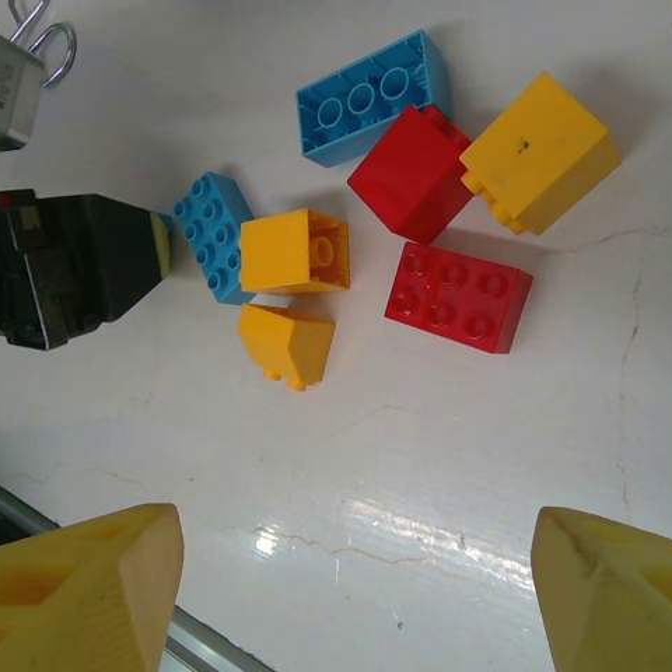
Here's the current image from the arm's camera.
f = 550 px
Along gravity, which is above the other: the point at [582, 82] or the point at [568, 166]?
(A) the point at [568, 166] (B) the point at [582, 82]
(A) the point at [568, 166]

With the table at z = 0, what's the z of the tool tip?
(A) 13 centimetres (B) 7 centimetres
(A) 13 centimetres

